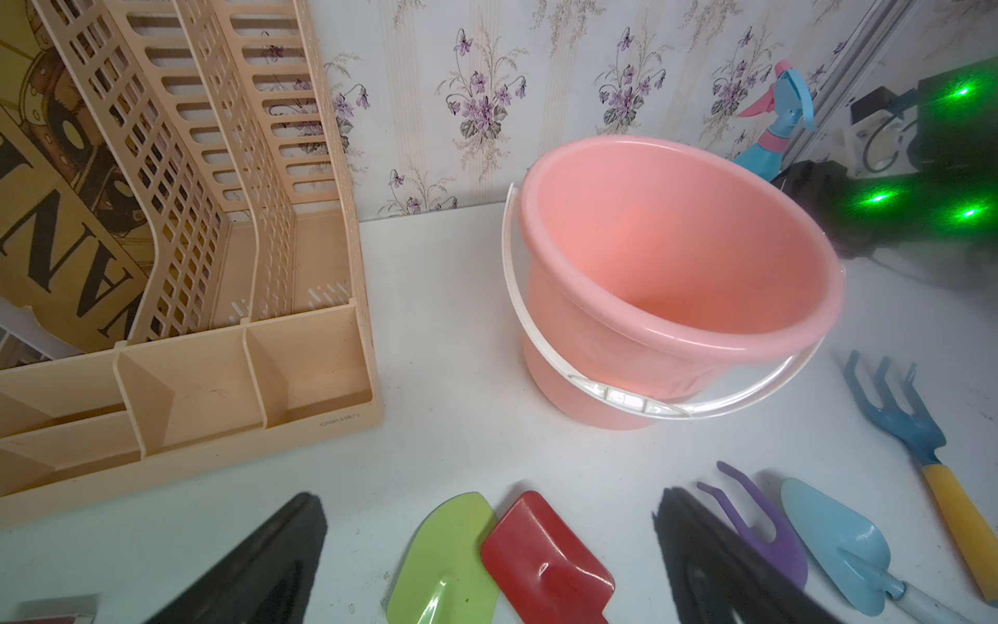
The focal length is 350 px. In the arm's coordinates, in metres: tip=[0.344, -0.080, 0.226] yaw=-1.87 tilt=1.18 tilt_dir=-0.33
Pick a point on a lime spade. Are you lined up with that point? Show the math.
Lime spade: pixel (442, 562)
Going straight down, the gripper lands at: (471, 584)
Gap right in the image ≈ -0.022 m
Gap up in the image ≈ 0.012 m
Image right, in the arm's axes = (cos(yaw), sin(yaw)) = (cos(-1.87), sin(-1.87)) = (-0.295, -0.956)
Image up, in the arm's axes = (-sin(yaw), cos(yaw)) = (0.956, -0.295)
Move = gap right × image right + gap up × image up = -0.022 × (-0.295, -0.956) + 0.012 × (0.956, -0.295) = (0.018, 0.017) m
Goal = tip + move = (0.344, -0.080) + (0.018, 0.017) = (0.362, -0.063) m
Distance to move = √(0.018² + 0.017²) = 0.025 m
Lined up (within 0.02 m)? 0.025 ≥ 0.02, so no
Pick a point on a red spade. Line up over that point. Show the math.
Red spade: pixel (544, 562)
Going straight down, the gripper lands at: (471, 584)
Gap right in the image ≈ 0.055 m
Gap up in the image ≈ 0.013 m
Image right, in the arm's axes = (cos(yaw), sin(yaw)) = (cos(-1.87), sin(-1.87)) = (-0.295, -0.956)
Image up, in the arm's axes = (-sin(yaw), cos(yaw)) = (0.956, -0.295)
Move = gap right × image right + gap up × image up = 0.055 × (-0.295, -0.956) + 0.013 × (0.956, -0.295) = (-0.004, -0.056) m
Goal = tip + move = (0.344, -0.080) + (-0.004, -0.056) = (0.340, -0.136) m
Distance to move = √((-0.004)² + (-0.056)²) = 0.056 m
Already lined up (within 0.02 m)? 0.056 ≥ 0.02, so no
